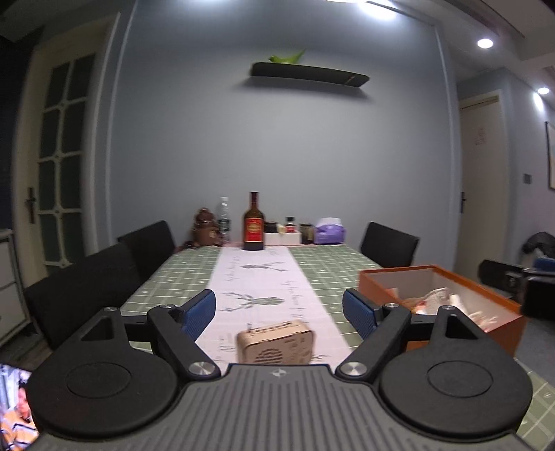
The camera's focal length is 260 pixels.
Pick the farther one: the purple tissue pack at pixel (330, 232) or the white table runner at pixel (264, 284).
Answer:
the purple tissue pack
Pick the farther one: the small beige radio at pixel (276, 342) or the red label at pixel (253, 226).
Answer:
the red label
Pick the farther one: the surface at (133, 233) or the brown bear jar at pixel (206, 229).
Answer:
the brown bear jar at pixel (206, 229)
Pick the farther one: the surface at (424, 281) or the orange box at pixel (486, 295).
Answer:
the surface at (424, 281)
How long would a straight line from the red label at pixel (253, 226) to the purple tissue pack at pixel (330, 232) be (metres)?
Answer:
0.379 metres
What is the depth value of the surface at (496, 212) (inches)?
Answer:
72.8 inches
